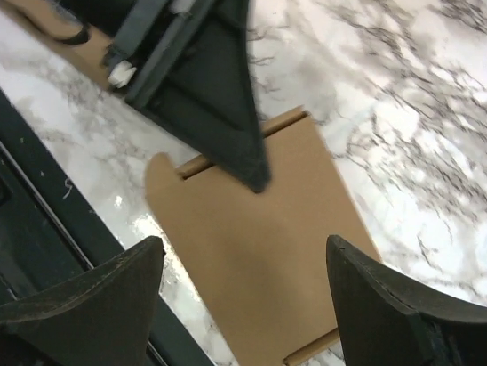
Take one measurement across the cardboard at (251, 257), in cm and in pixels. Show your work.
True size ≈ 10.2 cm
Edge pixels: (195, 285), (354, 207)
Size in the image = √((354 - 195)² + (285 - 207)²) = 177 px
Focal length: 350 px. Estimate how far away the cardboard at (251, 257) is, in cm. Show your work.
Depth = focal length · true size / size in the image = 350 · 10.2 / 177 = 20.2 cm
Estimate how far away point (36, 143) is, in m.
0.333
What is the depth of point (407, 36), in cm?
31.9
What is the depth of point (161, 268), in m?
0.150
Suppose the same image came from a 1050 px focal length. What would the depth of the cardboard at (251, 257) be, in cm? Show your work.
Depth = focal length · true size / size in the image = 1050 · 10.2 / 177 = 60.5 cm
